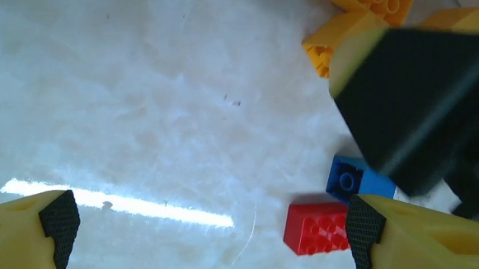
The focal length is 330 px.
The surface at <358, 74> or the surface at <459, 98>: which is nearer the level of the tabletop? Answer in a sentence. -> It's the surface at <358, 74>.
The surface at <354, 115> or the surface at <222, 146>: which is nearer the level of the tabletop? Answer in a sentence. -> It's the surface at <222, 146>.
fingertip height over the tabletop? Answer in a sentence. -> The tips are 11.6 centimetres up.
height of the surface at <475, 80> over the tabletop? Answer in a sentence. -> It's 13.3 centimetres up.
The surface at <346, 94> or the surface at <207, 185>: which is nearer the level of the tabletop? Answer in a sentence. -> It's the surface at <207, 185>.
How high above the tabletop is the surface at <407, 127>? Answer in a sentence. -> It's 12.1 centimetres up.
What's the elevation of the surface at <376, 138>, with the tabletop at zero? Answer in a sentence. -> Its height is 11.2 centimetres.
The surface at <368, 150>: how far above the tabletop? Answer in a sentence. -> It's 11.1 centimetres up.
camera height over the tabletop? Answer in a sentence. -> It's 19.7 centimetres up.
